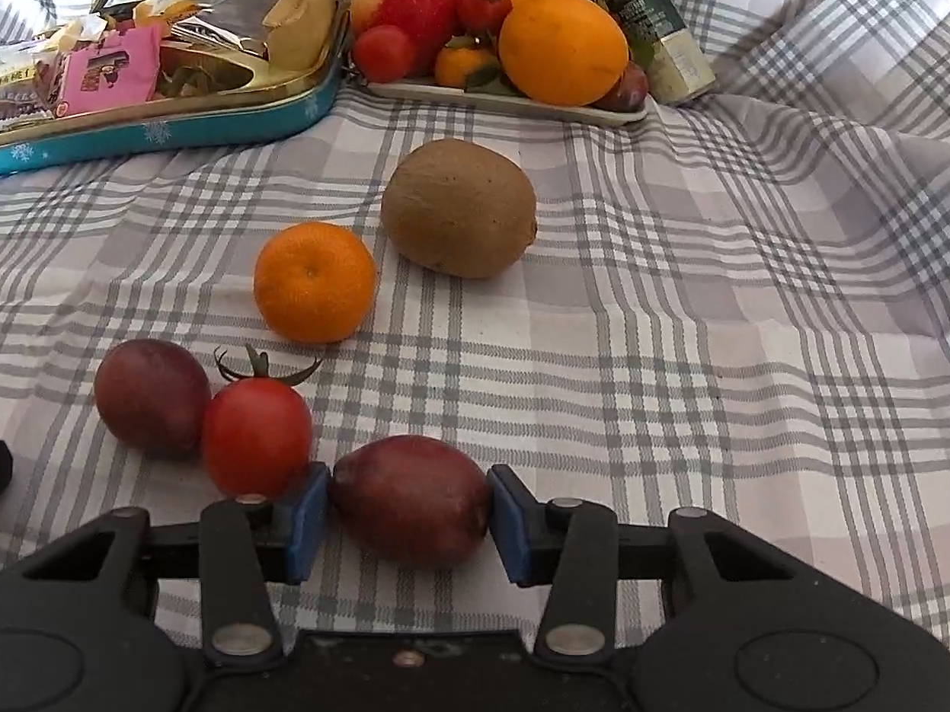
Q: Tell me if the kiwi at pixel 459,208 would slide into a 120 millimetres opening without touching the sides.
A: Yes
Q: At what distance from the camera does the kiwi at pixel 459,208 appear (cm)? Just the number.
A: 20.0
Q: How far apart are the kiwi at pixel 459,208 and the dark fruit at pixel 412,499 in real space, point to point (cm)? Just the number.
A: 11.5
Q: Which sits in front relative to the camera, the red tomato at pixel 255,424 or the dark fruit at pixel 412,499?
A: dark fruit
